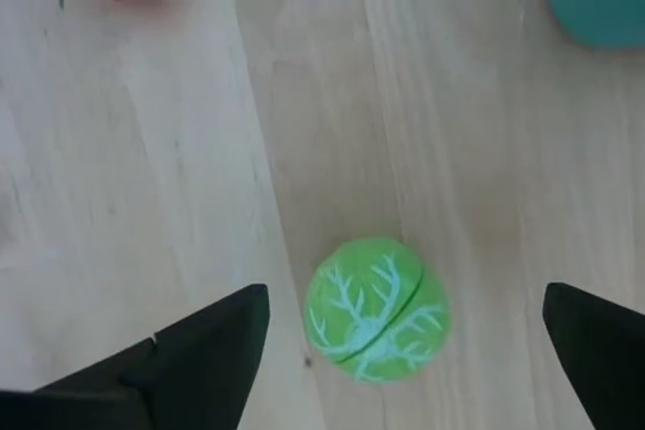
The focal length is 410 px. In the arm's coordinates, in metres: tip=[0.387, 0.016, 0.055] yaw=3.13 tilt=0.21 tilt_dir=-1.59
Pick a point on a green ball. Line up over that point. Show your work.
Green ball: pixel (376, 324)
Spot straight below the gripper: (404, 283)
Offset right in the image ≈ -0.009 m
Offset up in the image ≈ -0.012 m
Image right, in the arm's axes = (cos(yaw), sin(yaw)) = (cos(3.13), sin(3.13)) = (-1.000, 0.012)
Image up, in the arm's axes = (-sin(yaw), cos(yaw)) = (-0.012, -1.000)
Move = offset right · image right + offset up · image up = -0.009 · (-1.000, 0.012) + (-0.012) · (-0.012, -1.000) = (0.009, 0.012) m
Target = tip + move = (0.387, 0.016) + (0.009, 0.012) = (0.396, 0.028) m
Length of the move = √(0.009² + 0.012²) = 0.015 m
Lined up before the move (within 0.02 m)? 0.015 < 0.02, so yes
